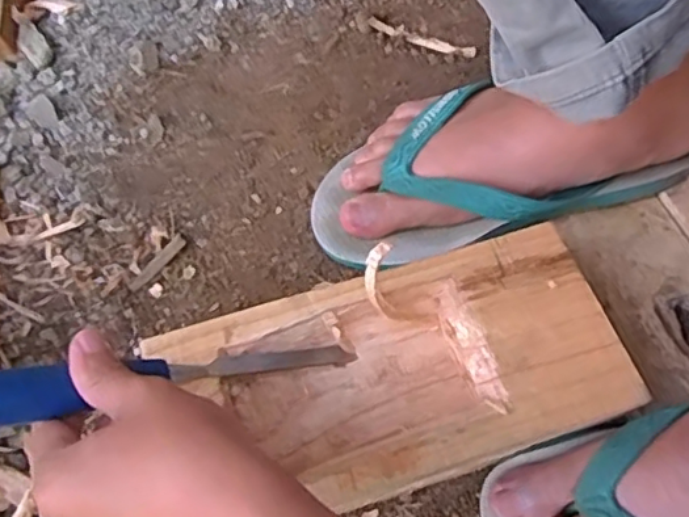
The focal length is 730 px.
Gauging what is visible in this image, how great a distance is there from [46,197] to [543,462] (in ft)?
1.205

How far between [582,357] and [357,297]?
130 mm

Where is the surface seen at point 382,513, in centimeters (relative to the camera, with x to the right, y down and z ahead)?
(2.3, 15.2, 43.6)

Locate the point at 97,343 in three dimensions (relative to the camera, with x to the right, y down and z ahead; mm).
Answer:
(-115, 40, 338)

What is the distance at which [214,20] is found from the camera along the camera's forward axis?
555 millimetres

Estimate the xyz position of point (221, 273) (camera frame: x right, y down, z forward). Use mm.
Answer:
(-82, 10, 486)

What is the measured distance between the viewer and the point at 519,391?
1.329 feet

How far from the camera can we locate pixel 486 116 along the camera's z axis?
0.477 metres

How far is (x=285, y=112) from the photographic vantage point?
0.533m

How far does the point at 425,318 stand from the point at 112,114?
0.271 m

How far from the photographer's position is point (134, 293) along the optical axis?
18.90 inches

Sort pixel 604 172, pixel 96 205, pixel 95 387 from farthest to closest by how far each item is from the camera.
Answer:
pixel 96 205
pixel 604 172
pixel 95 387

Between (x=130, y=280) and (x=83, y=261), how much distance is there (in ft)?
0.115

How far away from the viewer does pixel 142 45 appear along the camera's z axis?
539 mm

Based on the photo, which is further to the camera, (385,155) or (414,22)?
(414,22)

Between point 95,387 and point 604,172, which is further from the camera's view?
point 604,172

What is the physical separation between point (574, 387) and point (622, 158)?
0.147 m

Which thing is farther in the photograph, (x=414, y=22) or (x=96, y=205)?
(x=414, y=22)

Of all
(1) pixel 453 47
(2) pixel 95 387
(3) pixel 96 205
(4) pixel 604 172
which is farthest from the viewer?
(1) pixel 453 47

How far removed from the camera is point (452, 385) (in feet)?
1.442

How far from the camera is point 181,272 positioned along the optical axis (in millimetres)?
486

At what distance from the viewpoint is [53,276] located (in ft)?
1.566

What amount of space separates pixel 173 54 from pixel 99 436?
34.1 centimetres
